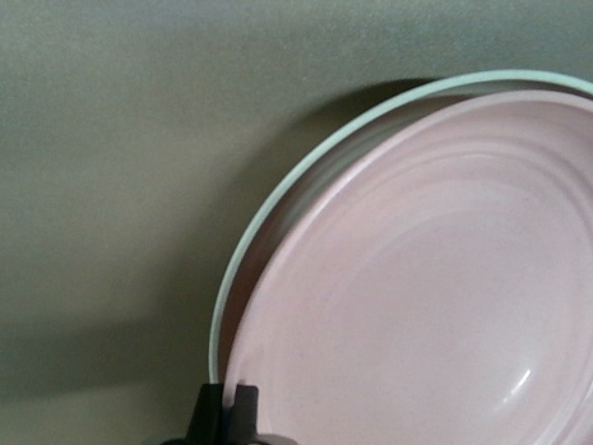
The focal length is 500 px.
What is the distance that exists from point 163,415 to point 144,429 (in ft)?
0.035

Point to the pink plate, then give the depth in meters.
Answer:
(446, 316), 0.193 meters

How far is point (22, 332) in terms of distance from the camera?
0.174 metres

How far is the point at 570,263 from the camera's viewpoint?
198mm

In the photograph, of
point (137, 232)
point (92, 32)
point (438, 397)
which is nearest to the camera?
point (92, 32)

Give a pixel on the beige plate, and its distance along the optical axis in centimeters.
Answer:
(358,125), 16.6 centimeters

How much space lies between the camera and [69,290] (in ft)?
0.568

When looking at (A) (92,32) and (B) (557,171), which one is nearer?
(A) (92,32)

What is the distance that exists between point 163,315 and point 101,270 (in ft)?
0.096

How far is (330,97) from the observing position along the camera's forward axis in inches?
6.86

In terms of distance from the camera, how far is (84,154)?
0.524ft

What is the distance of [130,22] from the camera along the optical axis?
151 mm

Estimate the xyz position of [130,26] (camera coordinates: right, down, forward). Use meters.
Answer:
(-0.051, -0.061, 0.151)

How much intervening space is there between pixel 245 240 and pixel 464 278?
3.29 inches

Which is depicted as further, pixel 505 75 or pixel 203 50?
pixel 505 75

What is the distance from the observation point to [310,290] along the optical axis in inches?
6.62

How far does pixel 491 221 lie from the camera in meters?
0.183

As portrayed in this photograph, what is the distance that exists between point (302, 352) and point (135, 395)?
75mm

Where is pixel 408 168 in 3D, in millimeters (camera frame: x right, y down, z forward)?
(36, -17, 163)
